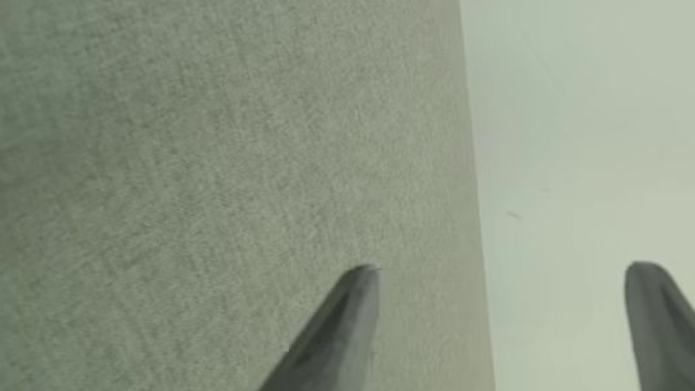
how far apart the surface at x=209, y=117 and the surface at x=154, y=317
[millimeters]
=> 54 millimeters
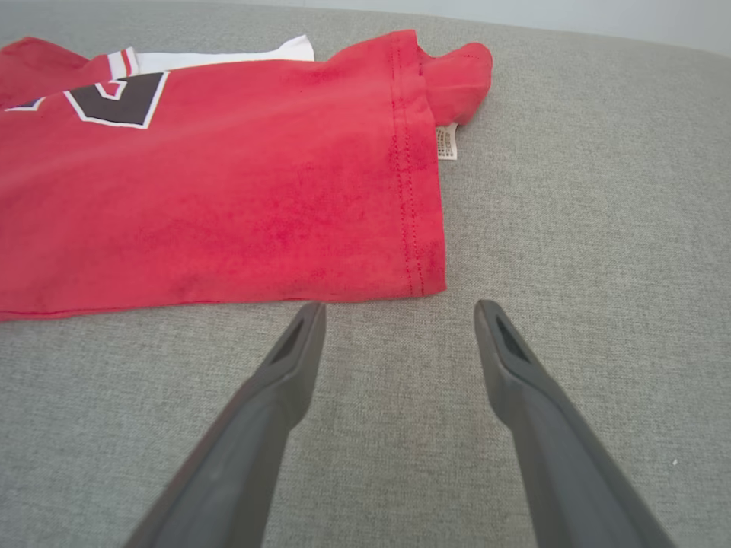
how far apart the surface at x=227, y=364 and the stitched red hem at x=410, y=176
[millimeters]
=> 112 millimeters
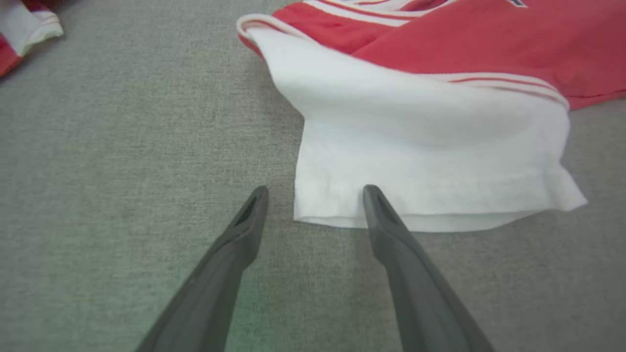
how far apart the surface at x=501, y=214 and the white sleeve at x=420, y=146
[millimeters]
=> 50 millimeters
